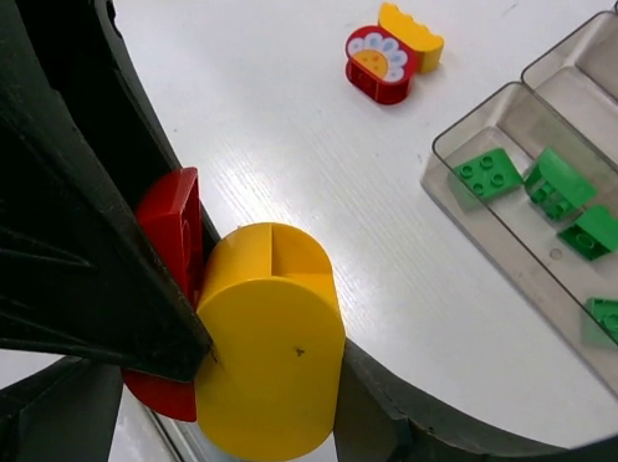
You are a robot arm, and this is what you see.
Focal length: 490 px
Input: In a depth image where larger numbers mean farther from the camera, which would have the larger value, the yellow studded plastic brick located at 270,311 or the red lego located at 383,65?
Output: the red lego
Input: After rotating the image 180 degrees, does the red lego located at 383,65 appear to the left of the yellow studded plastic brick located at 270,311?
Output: yes
